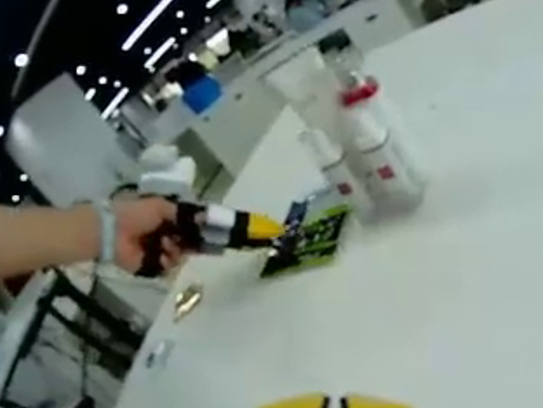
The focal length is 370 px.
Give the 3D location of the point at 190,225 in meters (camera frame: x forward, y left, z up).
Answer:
(0.405, 0.092, -0.023)

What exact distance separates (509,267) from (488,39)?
0.55 metres

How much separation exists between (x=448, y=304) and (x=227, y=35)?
5934mm

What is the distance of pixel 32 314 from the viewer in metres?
0.51

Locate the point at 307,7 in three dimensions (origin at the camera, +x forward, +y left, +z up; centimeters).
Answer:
(313.0, -26.7, 188.0)

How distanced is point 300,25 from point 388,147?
3.35 m

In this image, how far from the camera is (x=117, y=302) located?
1.88 m

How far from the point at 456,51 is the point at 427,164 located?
378 millimetres

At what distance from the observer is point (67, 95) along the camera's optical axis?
160.26 inches

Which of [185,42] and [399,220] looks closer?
[399,220]

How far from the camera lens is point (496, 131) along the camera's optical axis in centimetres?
34.7

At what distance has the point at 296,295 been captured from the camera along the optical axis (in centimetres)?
37.4

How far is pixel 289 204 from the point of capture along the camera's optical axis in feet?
1.81

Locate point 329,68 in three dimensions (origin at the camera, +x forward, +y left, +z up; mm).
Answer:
(341, -54, 134)

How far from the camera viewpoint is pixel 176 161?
0.43 metres

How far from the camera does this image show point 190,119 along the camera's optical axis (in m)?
3.09

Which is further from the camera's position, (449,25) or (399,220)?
(449,25)

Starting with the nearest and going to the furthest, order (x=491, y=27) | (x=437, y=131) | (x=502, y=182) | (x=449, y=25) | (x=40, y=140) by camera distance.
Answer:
1. (x=502, y=182)
2. (x=437, y=131)
3. (x=491, y=27)
4. (x=449, y=25)
5. (x=40, y=140)

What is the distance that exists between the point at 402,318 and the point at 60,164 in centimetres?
454.7

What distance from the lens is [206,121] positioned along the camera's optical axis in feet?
9.60

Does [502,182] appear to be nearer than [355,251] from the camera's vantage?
Yes

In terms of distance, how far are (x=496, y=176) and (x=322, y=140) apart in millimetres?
175

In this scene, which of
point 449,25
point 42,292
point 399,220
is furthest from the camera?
point 449,25
